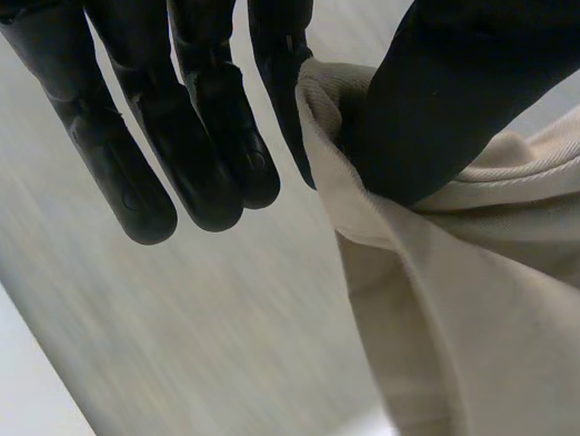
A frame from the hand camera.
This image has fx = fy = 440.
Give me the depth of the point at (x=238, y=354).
about 63.7 centimeters
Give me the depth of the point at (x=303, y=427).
about 62.8 centimeters
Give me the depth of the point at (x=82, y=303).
about 63.8 centimeters
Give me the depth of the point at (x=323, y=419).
about 63.0 centimeters
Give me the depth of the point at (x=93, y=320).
about 63.6 centimeters
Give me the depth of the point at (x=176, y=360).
about 63.4 centimeters
